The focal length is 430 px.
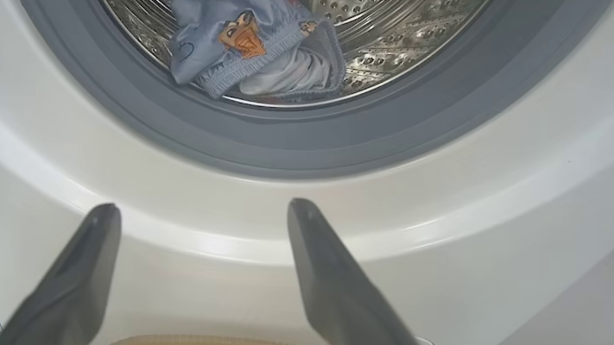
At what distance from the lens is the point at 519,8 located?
0.896 ft

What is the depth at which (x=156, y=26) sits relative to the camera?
1.001 feet

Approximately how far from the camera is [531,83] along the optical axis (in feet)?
0.91

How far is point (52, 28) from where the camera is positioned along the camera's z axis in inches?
8.12

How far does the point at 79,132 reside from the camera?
0.837 ft

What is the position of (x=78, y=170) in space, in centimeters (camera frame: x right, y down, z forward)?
(-15.9, 0.0, 27.5)

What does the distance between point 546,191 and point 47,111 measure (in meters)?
0.34

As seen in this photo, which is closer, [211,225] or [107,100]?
[107,100]

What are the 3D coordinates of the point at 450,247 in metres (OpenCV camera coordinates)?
(0.106, 0.055, 0.354)

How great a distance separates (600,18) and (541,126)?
0.07 m

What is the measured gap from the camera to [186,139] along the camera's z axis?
0.899ft

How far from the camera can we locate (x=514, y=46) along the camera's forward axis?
27.1cm

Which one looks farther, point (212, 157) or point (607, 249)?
point (607, 249)

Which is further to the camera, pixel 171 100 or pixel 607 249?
pixel 607 249

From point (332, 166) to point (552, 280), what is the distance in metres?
0.23

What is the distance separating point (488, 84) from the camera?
0.924 ft

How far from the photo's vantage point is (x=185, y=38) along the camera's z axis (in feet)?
0.99

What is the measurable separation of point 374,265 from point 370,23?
1.042 ft

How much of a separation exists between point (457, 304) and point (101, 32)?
0.37 m

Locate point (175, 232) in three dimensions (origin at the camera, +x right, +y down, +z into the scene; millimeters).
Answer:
(-101, 48, 324)

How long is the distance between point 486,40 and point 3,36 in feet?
0.97
